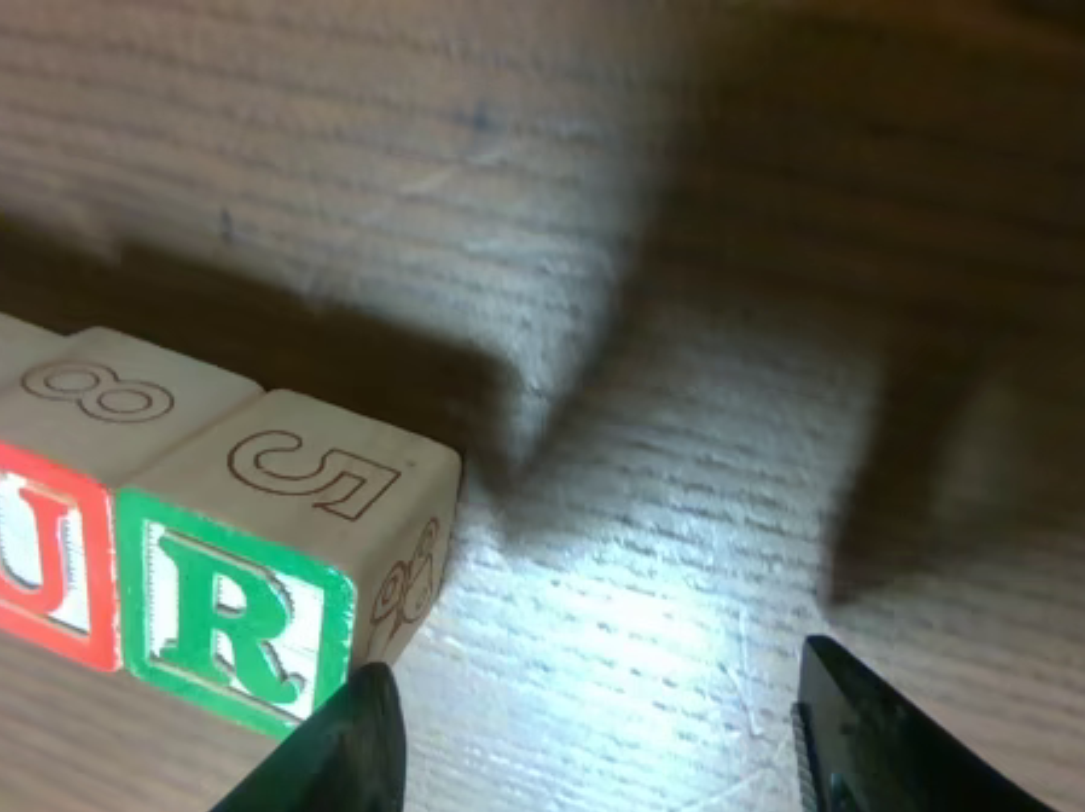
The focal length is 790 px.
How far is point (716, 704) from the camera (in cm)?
11.5
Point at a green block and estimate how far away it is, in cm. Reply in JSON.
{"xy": [238, 607], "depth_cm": 8.4}
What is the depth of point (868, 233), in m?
0.084
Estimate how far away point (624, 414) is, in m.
0.100
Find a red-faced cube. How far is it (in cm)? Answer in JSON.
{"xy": [13, 462], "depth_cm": 8.4}
